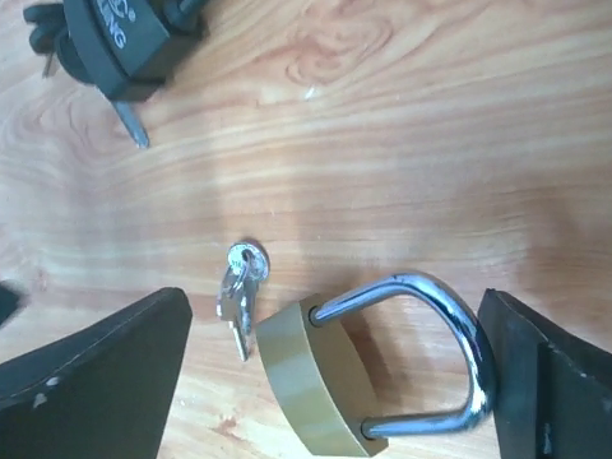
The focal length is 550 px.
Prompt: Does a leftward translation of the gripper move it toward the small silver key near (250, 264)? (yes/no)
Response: Yes

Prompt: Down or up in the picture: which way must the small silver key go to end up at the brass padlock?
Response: Down

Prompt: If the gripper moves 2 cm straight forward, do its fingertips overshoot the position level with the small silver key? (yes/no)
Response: No

